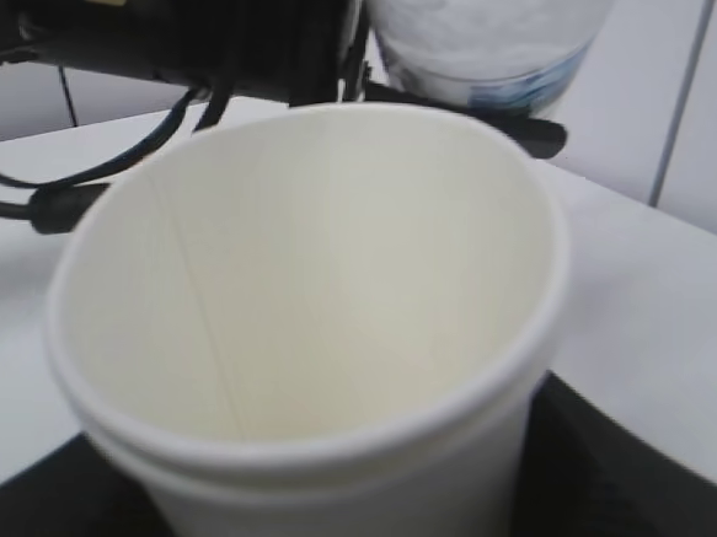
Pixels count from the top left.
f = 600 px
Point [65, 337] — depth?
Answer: About 2.8 inches.
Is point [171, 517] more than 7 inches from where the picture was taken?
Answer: No.
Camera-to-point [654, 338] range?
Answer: About 12.2 inches from the camera.
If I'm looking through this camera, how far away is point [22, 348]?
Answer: 13.1 inches.
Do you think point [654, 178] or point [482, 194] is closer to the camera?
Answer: Looks like point [482, 194].
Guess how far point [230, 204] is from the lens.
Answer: Close to 4.4 inches.
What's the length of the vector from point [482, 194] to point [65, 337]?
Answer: I'd say 2.6 inches.
